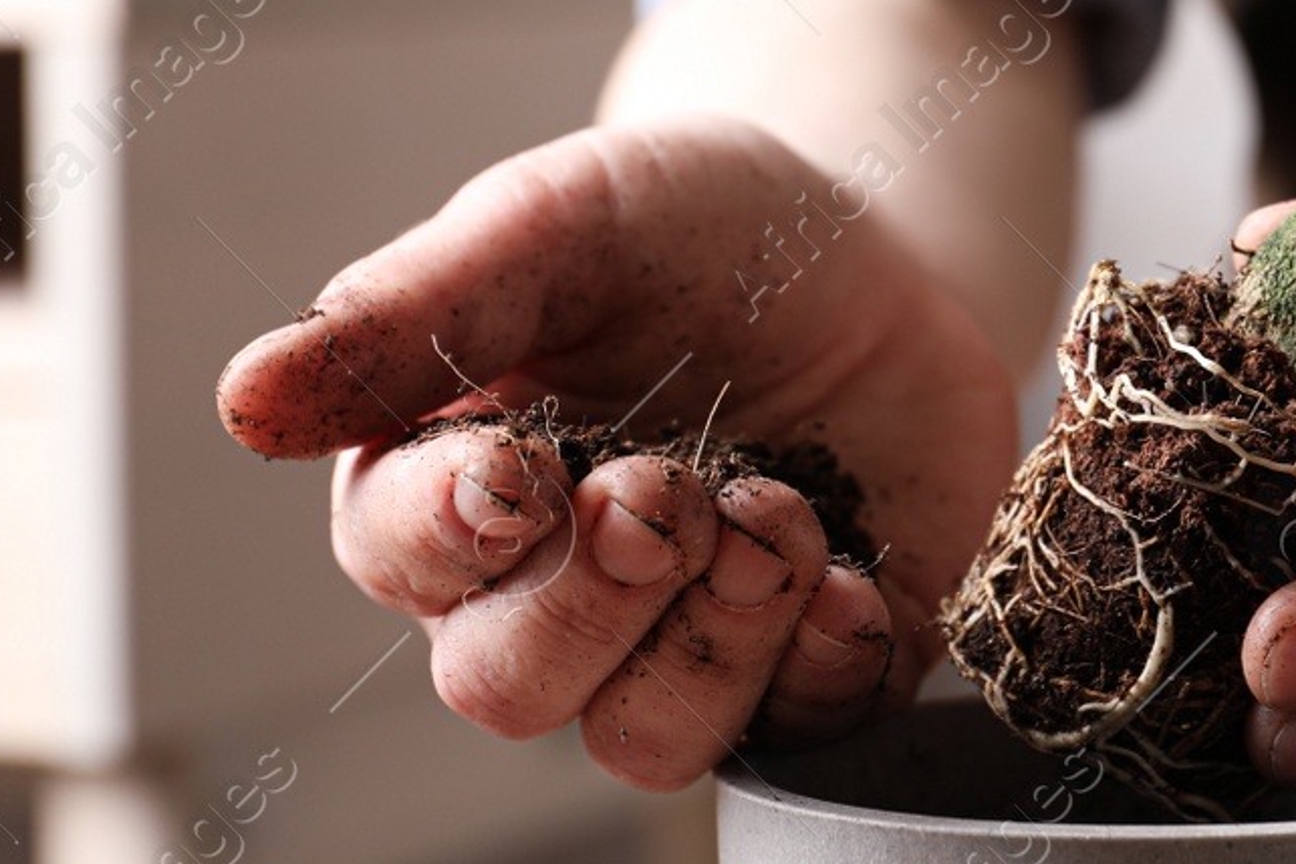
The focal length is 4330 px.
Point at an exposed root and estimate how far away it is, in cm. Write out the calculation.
Pixel: (1145, 540)
Edge pixels: (1113, 766), (1196, 276)
Size in the image = √((1196 − 1113)² + (766 − 276)²) = 497 px
Real size ≈ 6.2 cm
Distance = focal length × real size / size in the image = 4330 × 6.2 / 497 = 54.0 cm
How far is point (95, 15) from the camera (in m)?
1.204
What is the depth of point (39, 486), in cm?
122.0
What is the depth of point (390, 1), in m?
1.319
